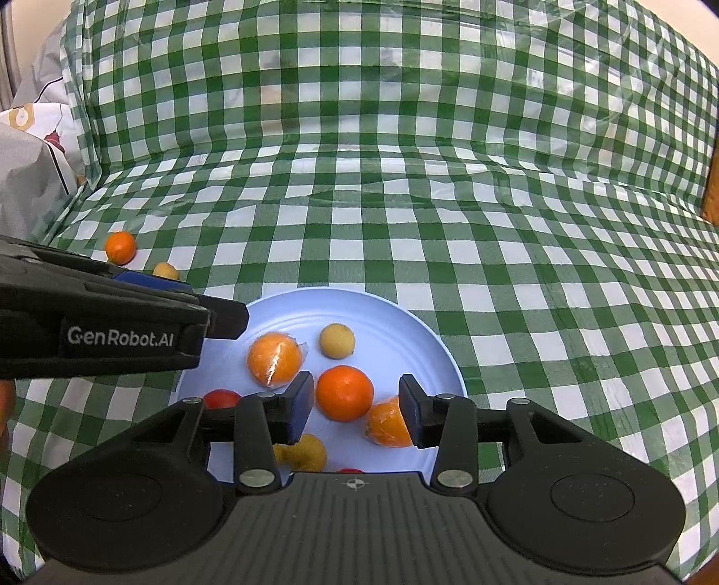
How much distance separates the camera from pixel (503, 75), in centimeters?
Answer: 42.1 centimeters.
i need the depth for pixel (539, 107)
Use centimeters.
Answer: I'd estimate 44.7 centimeters.
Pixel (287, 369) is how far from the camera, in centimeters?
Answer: Approximately 23.0 centimeters.
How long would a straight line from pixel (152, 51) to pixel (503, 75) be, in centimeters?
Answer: It's about 58.1 centimeters.
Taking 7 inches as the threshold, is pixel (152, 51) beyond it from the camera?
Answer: yes
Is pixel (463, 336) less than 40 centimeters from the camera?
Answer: yes
